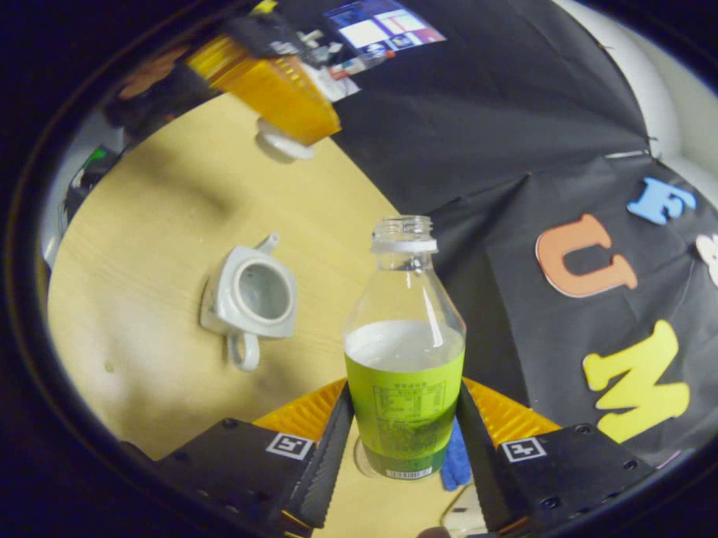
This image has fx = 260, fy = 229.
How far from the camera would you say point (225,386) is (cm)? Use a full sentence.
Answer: The depth of point (225,386) is 16.3 cm.
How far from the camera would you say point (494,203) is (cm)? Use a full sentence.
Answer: The depth of point (494,203) is 90.8 cm.
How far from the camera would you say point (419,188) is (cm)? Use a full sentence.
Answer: The depth of point (419,188) is 99.9 cm.
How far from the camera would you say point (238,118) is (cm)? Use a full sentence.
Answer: The depth of point (238,118) is 33.2 cm.
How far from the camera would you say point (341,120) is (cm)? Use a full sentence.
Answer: The depth of point (341,120) is 92.4 cm.
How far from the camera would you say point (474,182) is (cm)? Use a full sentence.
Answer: The depth of point (474,182) is 94.7 cm.
